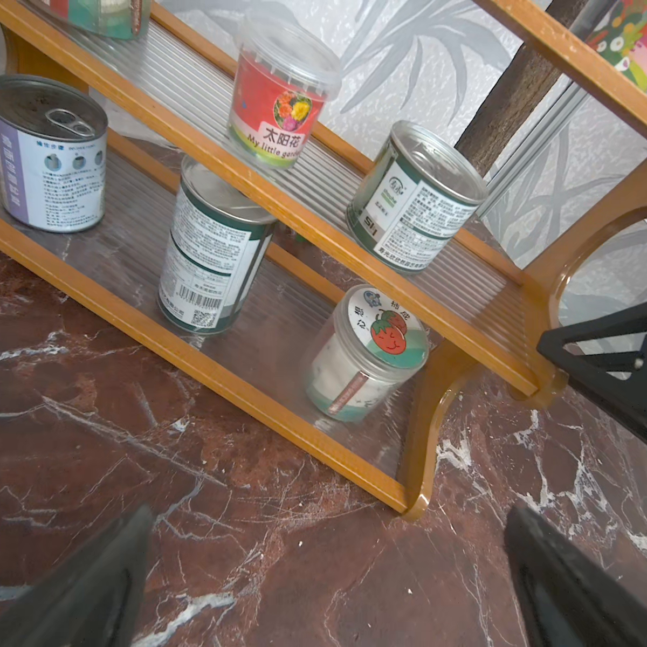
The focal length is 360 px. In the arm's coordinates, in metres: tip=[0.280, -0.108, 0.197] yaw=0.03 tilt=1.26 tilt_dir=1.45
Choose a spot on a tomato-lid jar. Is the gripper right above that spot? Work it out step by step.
Tomato-lid jar: at (370, 358)
Spot straight below the gripper: (190, 617)
Gap right in the picture ≈ 0.078 m
Gap up in the picture ≈ 0.138 m
Picture right, in the arm's axes = (cos(yaw), sin(yaw)) = (cos(0.03), sin(0.03)) = (1.000, 0.030)
Picture up, in the arm's axes = (-sin(yaw), cos(yaw)) = (-0.030, 1.000)
Move = gap right * picture right + gap up * picture up = 0.078 * (1.000, 0.030) + 0.138 * (-0.030, 1.000) = (0.074, 0.140) m
Goal = tip + move = (0.280, -0.108) + (0.074, 0.140) = (0.354, 0.032) m
Length of the move = sqrt(0.074^2 + 0.140^2) = 0.158 m
Lined up (within 0.02 m)? 0.158 >= 0.02, so no
